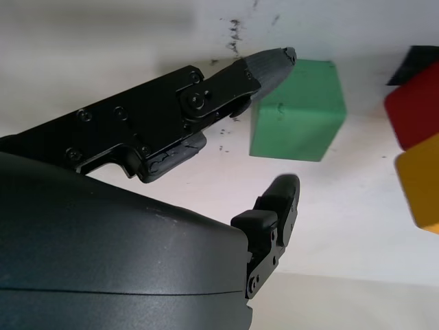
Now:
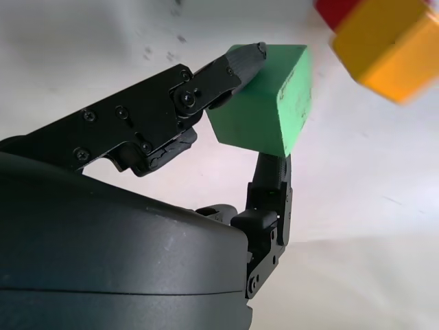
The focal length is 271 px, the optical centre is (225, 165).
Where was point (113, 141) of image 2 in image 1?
on the gripper
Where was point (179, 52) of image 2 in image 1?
[231, 131]
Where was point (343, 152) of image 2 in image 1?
[398, 220]
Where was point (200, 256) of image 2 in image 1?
moved
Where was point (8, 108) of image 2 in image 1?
hidden
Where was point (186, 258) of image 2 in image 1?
moved
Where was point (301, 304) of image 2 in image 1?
out of view
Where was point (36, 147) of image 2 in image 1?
on the gripper
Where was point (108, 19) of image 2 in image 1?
hidden
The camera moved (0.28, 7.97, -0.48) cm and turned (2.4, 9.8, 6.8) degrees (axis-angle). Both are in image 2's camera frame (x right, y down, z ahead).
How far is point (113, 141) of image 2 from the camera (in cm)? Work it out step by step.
Same point in image 1: it moves with the camera, so can't triangulate
Depth by eye ≈ 7.7 cm
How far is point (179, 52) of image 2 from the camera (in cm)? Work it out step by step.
Same point in image 1: (231, 131)
Lens distortion: small
Without the rotation = (231, 131) rotated by (-2.4, -9.8, -6.8) degrees = (181, 144)
Disparity in y = 144 - 52 = 92 px
Pixels from centre = 144 - 165 = -21 px
Depth = (focal length · move down - pixels from centre · move ahead) / disparity = (271 · 7.97 - (-21) · (-0.48)) / 92 = (2159.87 - 10.08) / 92 = 2149.79 / 92 = 23.4 cm
